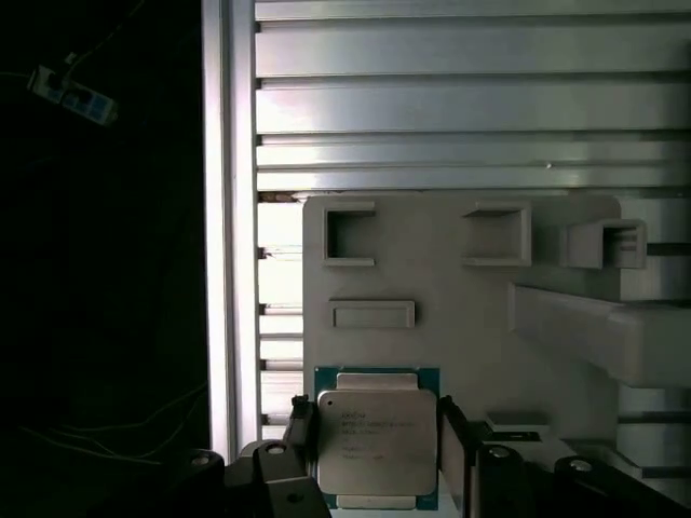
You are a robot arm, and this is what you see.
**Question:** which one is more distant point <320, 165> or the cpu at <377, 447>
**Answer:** Point <320, 165>.

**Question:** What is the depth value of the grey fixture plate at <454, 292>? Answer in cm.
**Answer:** About 29.2 centimeters.

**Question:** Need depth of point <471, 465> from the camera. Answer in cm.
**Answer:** About 11.5 centimeters.

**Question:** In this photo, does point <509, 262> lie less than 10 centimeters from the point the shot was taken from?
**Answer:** No.

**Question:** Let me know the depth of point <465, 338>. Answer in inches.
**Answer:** About 11.6 inches.

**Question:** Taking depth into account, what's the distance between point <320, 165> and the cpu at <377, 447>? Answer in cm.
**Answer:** About 20.4 centimeters.

